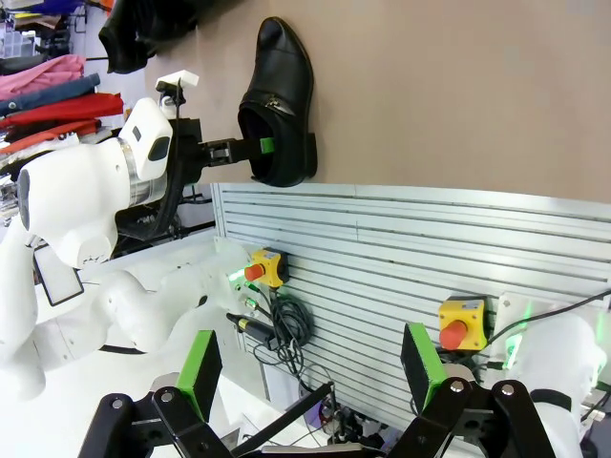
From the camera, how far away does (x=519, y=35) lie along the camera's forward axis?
0.279 meters

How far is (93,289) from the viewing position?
925mm

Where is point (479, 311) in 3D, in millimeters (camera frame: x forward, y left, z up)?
(493, -277, -120)

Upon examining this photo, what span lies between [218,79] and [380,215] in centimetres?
42.2

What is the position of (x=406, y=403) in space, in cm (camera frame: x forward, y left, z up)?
(71.2, -23.3, -38.4)

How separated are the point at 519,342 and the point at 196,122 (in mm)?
576

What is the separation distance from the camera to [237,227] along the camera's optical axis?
0.975m

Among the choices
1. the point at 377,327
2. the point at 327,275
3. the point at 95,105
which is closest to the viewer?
the point at 377,327

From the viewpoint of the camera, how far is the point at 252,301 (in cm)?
91.8

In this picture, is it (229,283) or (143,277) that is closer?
(229,283)

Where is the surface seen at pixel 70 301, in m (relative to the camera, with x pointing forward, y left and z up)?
(0.904, 0.734, -0.204)

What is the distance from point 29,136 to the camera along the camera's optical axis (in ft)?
4.489

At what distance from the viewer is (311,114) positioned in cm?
51.1

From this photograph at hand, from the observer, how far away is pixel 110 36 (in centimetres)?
51.7

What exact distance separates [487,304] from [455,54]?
40.0 cm

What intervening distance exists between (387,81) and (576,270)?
1.287ft

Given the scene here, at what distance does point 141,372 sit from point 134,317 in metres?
0.525

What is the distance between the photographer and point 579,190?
28.6 centimetres

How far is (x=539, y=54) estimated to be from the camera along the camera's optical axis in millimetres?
272

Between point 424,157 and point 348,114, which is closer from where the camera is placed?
point 424,157

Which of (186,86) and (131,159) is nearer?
(131,159)

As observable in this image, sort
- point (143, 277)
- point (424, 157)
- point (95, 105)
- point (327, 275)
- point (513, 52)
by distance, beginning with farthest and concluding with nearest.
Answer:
point (95, 105)
point (143, 277)
point (327, 275)
point (424, 157)
point (513, 52)

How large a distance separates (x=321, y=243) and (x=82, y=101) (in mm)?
1657
